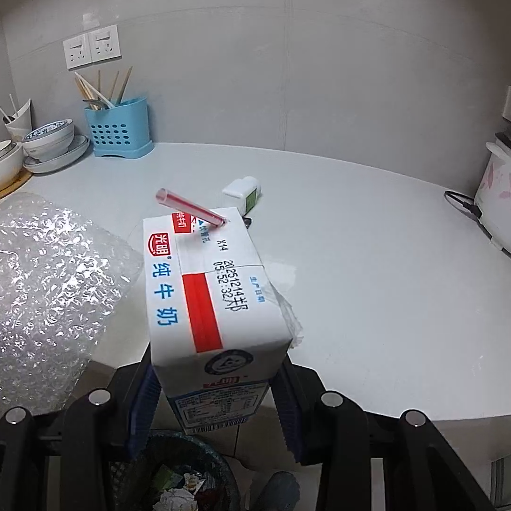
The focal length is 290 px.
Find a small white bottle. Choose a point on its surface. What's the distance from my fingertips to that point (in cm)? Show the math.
Where the fingertips would meet: at (221, 352), depth: about 12.9 cm
Small white bottle: at (243, 194), depth: about 40.4 cm
Forward = object depth - fingertip depth = 40.4 - 12.9 = 27.5 cm
Right of the fingertips: about 3.4 cm
Down from the fingertips: about -14.7 cm
Straight-line distance = sqrt(forward^2 + right^2 + down^2) = sqrt(27.5^2 + 3.4^2 + (-14.7)^2) = 31.4 cm
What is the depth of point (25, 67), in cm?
53.0
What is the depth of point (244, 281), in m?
0.088
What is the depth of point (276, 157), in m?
0.581
